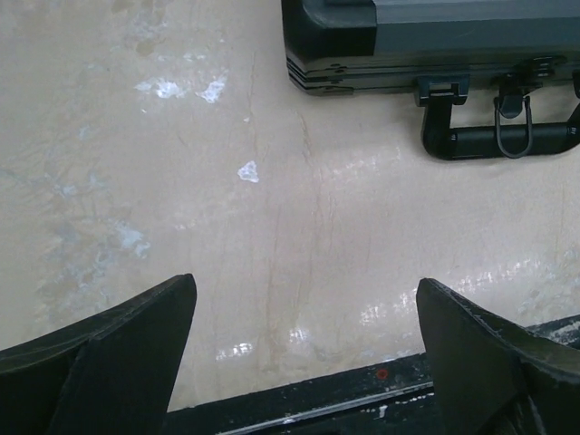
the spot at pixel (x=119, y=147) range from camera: 323 mm.
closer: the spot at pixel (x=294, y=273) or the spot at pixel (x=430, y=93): The spot at pixel (x=430, y=93).
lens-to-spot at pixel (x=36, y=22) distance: 320 mm.
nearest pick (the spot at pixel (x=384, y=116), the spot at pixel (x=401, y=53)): The spot at pixel (x=401, y=53).
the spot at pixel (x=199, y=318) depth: 329 mm.
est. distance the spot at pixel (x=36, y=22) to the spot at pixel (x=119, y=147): 113 mm.
